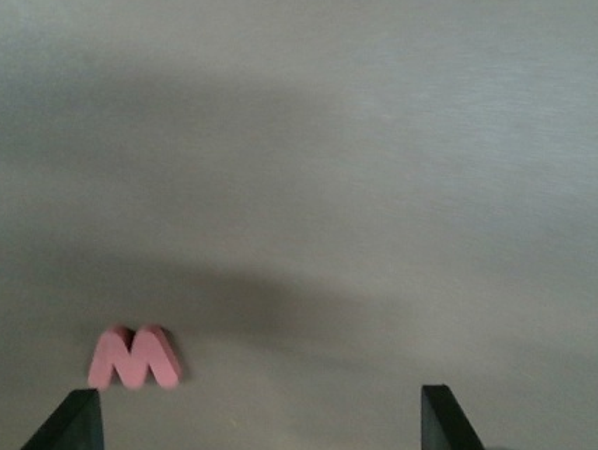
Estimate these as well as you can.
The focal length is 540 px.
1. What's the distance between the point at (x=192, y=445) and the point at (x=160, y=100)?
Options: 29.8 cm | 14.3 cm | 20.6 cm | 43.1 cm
14.3 cm
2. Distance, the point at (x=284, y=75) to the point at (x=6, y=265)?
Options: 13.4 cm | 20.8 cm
13.4 cm
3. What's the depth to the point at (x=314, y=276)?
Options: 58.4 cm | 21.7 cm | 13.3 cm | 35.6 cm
21.7 cm
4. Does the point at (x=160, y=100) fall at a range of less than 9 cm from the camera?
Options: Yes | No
No
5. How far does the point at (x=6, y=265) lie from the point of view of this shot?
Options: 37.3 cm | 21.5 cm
21.5 cm
